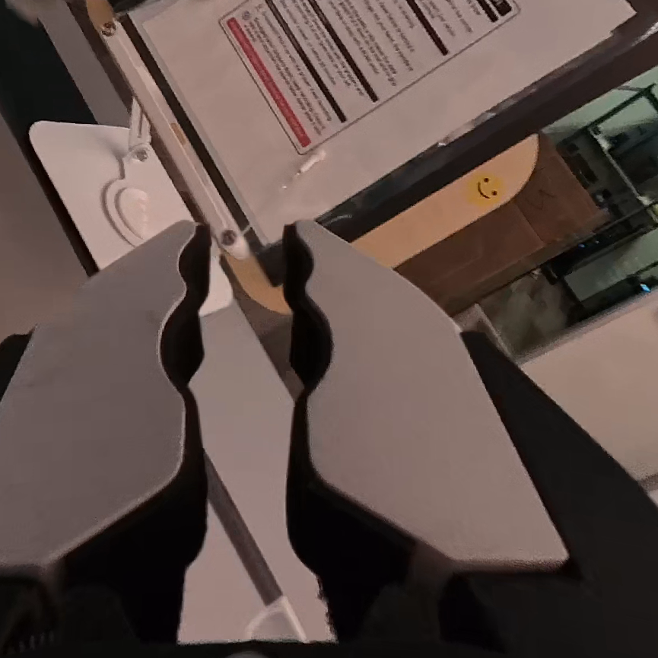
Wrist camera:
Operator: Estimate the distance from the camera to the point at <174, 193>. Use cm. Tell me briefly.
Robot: I'd estimate 64.7 centimeters.
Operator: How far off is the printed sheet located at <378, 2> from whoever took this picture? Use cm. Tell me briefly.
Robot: Its depth is about 42.7 centimeters.
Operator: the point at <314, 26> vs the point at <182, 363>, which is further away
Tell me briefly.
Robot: The point at <314, 26> is further away.
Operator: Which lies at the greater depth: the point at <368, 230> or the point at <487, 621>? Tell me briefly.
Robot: The point at <368, 230> is the farther one.
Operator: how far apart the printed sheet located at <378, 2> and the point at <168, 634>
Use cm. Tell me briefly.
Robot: roughly 45.3 centimeters
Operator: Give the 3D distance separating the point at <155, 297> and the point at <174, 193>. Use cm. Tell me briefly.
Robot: My estimate is 58.4 centimeters.
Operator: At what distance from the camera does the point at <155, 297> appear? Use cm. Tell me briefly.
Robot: It's 10.0 centimeters away.
